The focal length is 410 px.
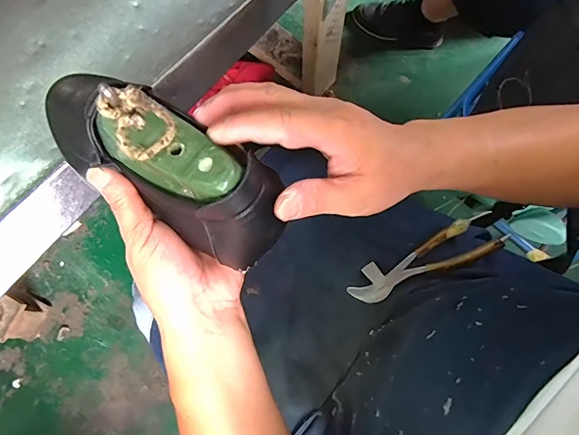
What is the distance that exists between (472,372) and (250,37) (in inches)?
15.96

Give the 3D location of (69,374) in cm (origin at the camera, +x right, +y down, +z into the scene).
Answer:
(-53.4, 38.1, 100.0)

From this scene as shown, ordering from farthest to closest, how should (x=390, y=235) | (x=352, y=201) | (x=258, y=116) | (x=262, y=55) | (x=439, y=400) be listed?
(x=262, y=55), (x=390, y=235), (x=439, y=400), (x=352, y=201), (x=258, y=116)

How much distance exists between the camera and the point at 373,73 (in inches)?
46.65

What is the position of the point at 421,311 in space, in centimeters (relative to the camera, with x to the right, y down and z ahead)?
(13.9, 9.9, 43.6)

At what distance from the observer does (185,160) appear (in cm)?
24.6

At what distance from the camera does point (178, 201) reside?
26.8 centimetres

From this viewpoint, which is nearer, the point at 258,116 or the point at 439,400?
the point at 258,116

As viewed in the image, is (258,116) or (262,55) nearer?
(258,116)

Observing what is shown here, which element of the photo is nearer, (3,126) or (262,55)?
(3,126)

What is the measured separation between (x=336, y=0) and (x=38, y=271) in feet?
3.22

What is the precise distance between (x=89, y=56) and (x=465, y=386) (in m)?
0.47

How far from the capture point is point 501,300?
367 mm

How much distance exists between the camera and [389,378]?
37.5 centimetres

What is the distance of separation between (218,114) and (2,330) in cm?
95.8

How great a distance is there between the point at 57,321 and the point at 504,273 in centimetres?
102.9

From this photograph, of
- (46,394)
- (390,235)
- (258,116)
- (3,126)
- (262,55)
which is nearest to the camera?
(258,116)

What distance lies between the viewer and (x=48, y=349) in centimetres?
102.0

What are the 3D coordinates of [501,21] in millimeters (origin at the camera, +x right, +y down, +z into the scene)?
(498, -459, 968)

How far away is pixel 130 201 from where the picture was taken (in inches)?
11.07

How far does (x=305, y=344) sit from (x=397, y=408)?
0.17 metres

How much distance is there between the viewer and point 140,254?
0.27 m

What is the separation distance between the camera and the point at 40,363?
1013 millimetres
